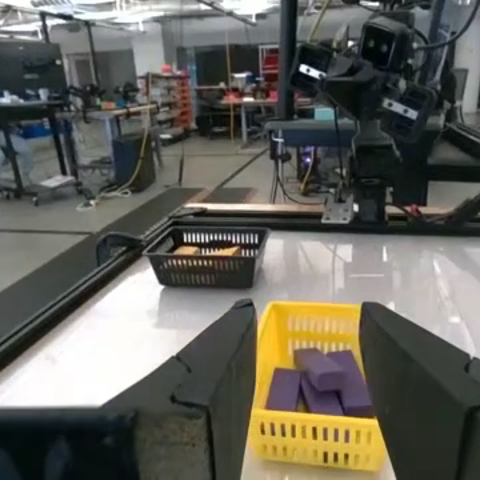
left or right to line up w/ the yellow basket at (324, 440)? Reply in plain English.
Right, judging by the image.

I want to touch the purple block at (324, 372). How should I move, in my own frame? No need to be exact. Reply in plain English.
Head 3 cm right, 16 cm down and 20 cm forward.

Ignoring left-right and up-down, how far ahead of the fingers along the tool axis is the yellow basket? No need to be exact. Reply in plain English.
14 cm or so.

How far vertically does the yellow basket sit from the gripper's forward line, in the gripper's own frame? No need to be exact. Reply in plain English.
17 cm down relative to the gripper axis.

